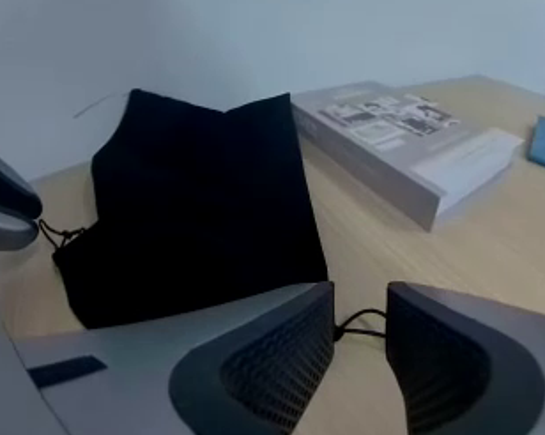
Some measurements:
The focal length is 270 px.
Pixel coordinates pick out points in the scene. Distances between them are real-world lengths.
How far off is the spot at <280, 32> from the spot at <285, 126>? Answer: around 0.175 m
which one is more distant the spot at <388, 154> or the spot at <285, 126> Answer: the spot at <285, 126>
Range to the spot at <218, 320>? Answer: around 0.087 m
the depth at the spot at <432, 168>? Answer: around 0.185 m
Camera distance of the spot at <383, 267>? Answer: around 0.175 m
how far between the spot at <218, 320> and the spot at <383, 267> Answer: around 0.126 m
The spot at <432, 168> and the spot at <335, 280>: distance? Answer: around 0.116 m
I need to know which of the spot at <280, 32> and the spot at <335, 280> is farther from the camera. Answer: the spot at <280, 32>
